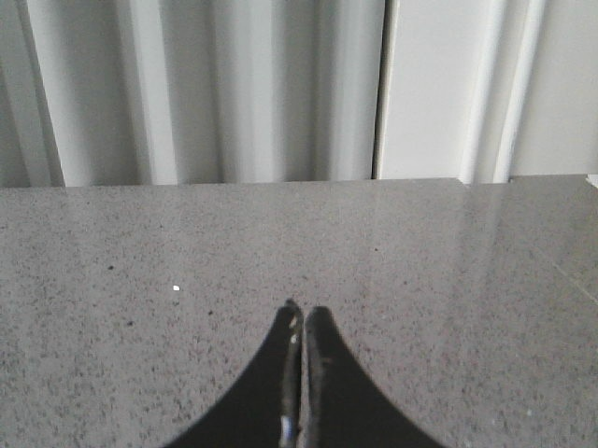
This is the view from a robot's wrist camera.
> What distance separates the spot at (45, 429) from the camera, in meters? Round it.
0.27 meters
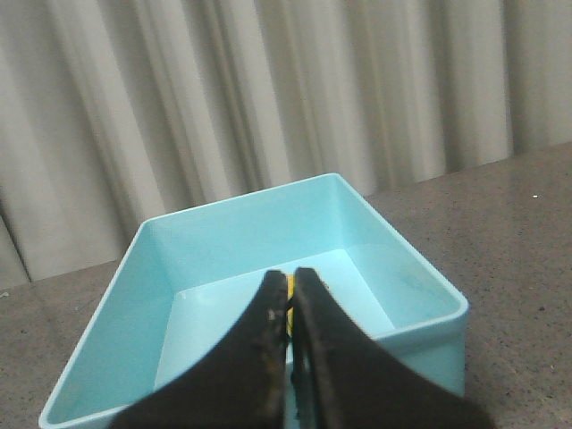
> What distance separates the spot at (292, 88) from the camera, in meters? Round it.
0.72 meters
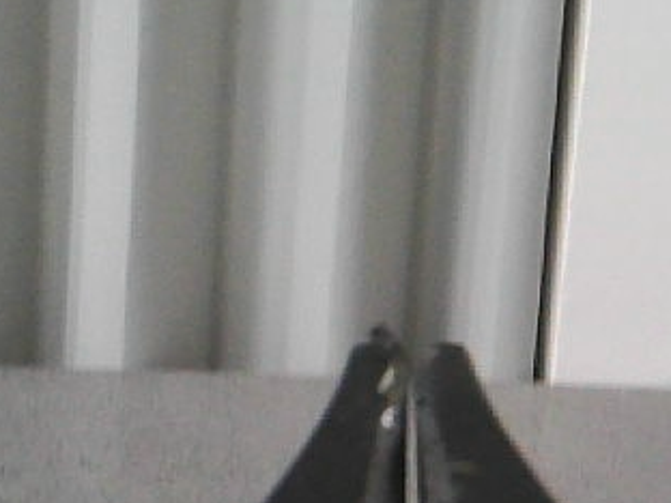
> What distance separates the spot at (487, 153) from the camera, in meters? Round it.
0.68 meters
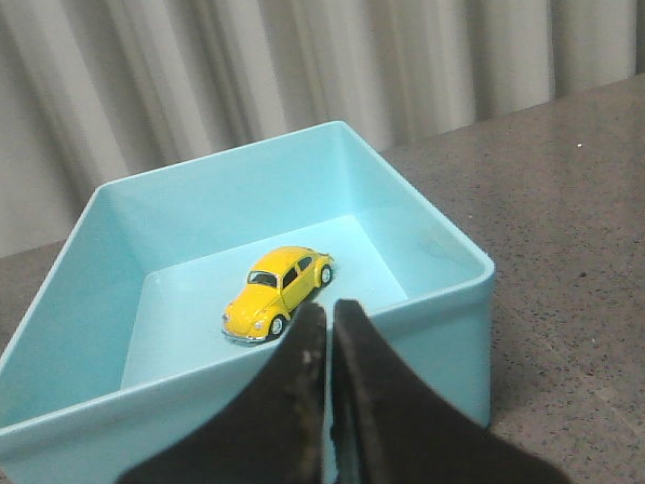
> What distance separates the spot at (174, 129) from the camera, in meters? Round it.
0.70 meters
